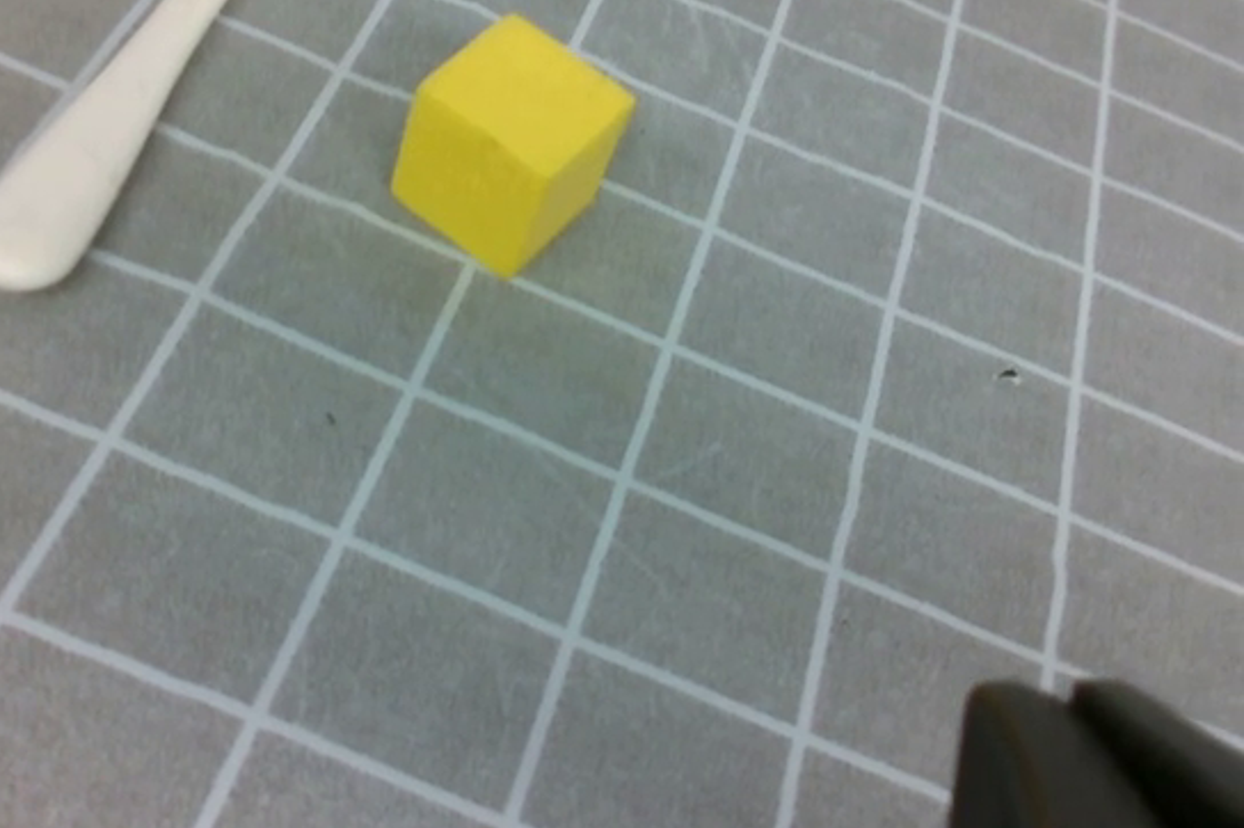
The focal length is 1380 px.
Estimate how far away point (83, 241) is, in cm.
28.3
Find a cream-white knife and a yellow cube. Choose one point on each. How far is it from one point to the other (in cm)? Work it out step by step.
Cream-white knife: at (37, 220), depth ~ 27.9 cm
Yellow cube: at (515, 129), depth ~ 29.0 cm
Offset in the image plane ~ 9.8 cm
Depth offset = 29.0 - 27.9 = 1.1 cm
Distance = sqrt(offset in the image plane**2 + depth offset**2) = sqrt(9.8**2 + 1.1**2) = 9.9 cm
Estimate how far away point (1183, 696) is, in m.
0.30
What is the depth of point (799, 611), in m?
0.29
